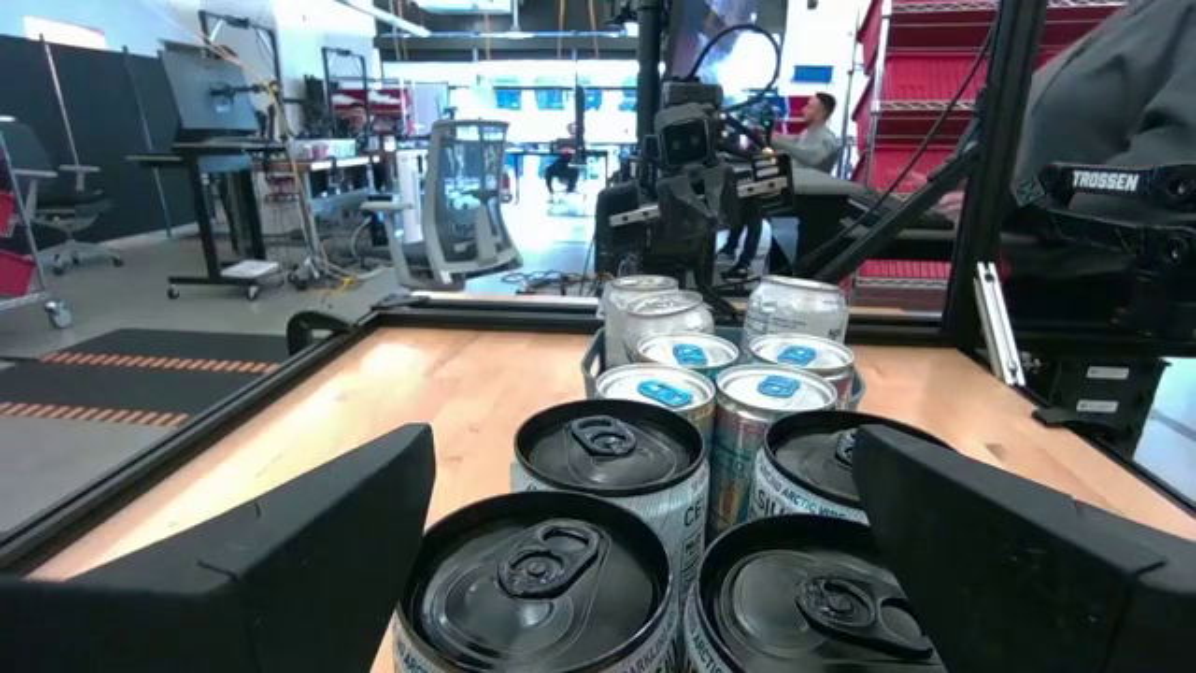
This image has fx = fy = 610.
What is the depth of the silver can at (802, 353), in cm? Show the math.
True size ~ 4.7 cm
Opposite edges: (766, 334), (851, 381)
Size in pixels = sqrt((851 - 766)**2 + (381 - 334)**2) = 97 px
Depth = focal length * true size / size in pixels = 610 * 4.7 / 97 = 29.6 cm
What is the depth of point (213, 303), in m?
3.782
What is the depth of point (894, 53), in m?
2.426
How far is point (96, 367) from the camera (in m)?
2.855
